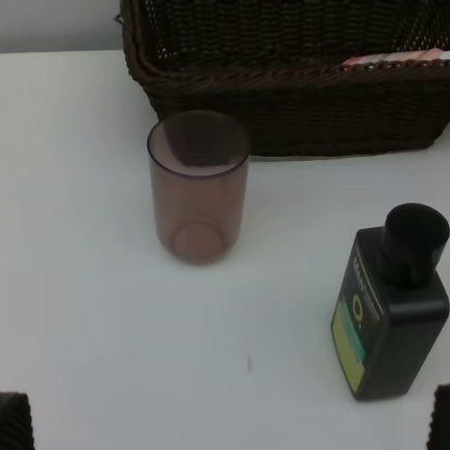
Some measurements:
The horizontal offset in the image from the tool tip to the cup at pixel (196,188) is 0.012m left.
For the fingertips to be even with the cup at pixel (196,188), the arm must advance 0.286m.
